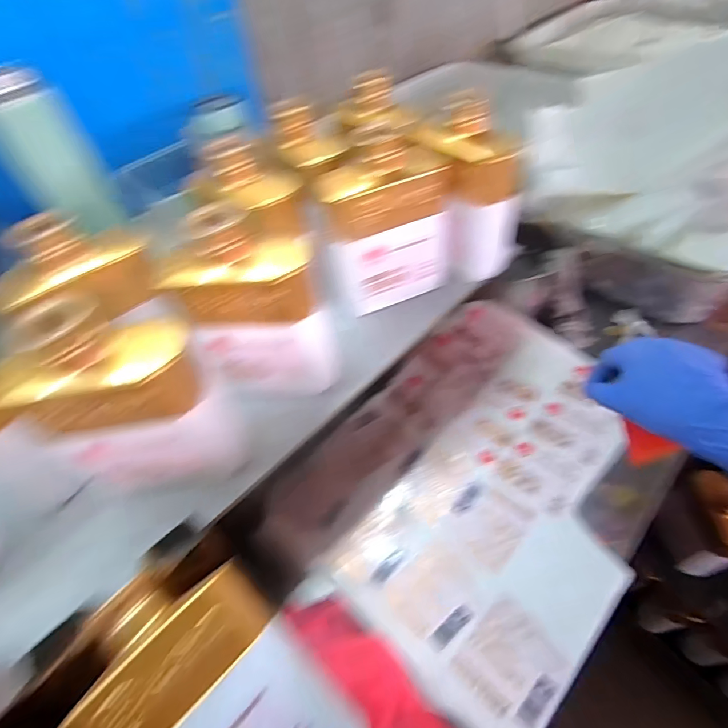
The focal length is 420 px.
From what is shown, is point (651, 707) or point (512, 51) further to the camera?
point (512, 51)

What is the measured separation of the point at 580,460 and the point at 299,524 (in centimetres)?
29.4

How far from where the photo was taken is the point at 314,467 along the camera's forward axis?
46.7 centimetres

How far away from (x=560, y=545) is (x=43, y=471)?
0.46 metres

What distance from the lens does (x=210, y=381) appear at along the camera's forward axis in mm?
336

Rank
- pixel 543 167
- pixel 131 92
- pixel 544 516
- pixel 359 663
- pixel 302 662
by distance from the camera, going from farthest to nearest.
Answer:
pixel 543 167 > pixel 131 92 > pixel 544 516 > pixel 359 663 > pixel 302 662

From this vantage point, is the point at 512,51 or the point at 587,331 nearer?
the point at 587,331

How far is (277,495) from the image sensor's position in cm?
45.0

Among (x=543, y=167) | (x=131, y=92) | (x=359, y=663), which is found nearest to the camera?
(x=359, y=663)

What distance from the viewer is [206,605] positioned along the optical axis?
25.4 cm

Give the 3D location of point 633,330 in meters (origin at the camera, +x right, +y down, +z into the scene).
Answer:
(0.236, -0.030, 0.371)

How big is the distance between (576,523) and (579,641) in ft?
0.31

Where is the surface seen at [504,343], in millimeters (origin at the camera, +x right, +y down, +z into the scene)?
(178, -26, 536)

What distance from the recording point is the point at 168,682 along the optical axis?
0.24 metres

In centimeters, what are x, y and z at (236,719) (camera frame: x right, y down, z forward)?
(-7.2, 19.9, 23.7)

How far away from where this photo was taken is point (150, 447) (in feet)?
1.00

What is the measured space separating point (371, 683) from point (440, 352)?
1.178 feet

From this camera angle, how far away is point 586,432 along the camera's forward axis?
45.0 centimetres

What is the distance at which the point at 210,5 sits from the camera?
52.2 centimetres

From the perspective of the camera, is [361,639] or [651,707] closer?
[361,639]

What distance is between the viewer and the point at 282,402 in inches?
14.66

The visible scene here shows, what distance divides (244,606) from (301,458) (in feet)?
0.70

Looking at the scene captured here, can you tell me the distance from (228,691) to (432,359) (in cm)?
39.7
